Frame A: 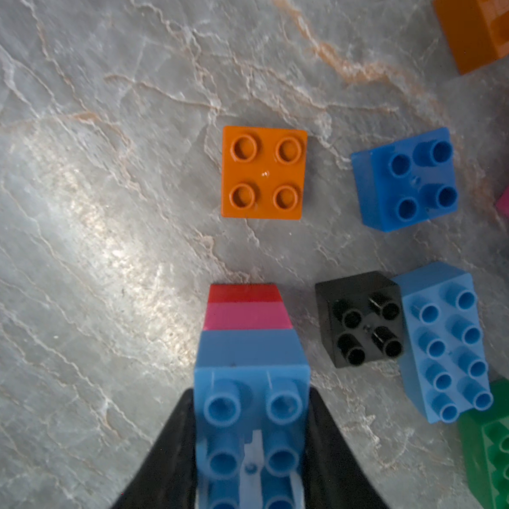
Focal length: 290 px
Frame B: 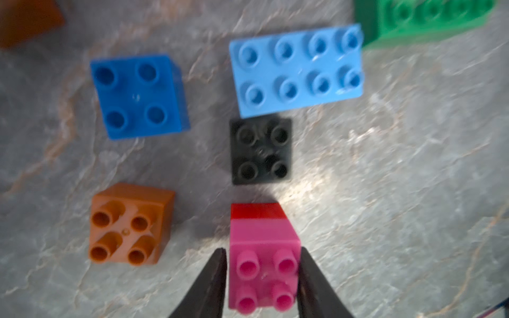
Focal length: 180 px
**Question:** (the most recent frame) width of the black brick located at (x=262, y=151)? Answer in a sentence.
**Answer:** That'd be about 0.031 m.

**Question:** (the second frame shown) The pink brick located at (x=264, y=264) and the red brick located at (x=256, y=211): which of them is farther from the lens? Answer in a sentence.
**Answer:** The red brick, it's more distant.

